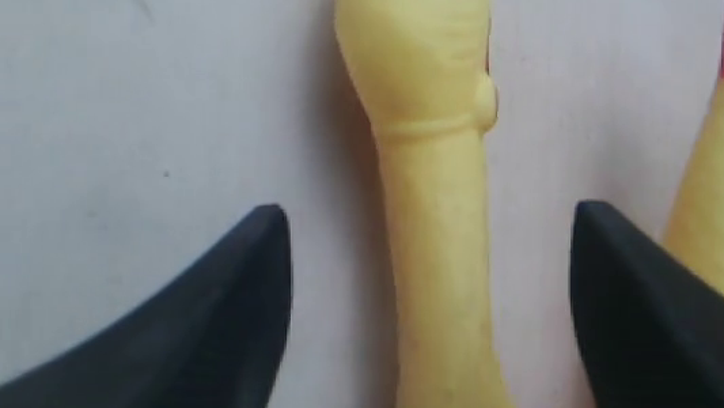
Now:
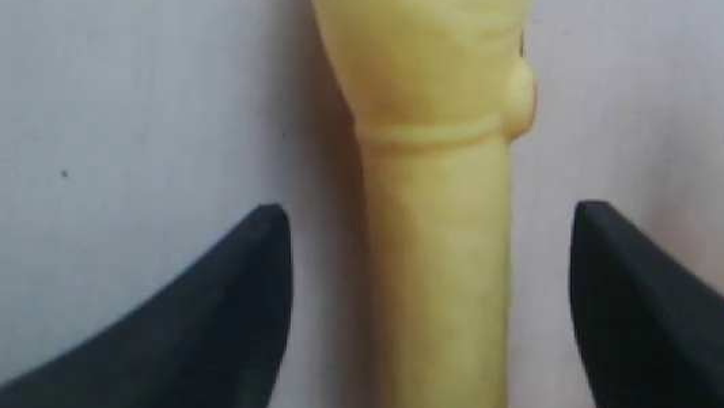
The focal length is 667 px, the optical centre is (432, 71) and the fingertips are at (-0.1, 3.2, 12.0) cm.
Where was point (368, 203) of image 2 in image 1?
[384, 181]
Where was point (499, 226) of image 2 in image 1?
[479, 194]
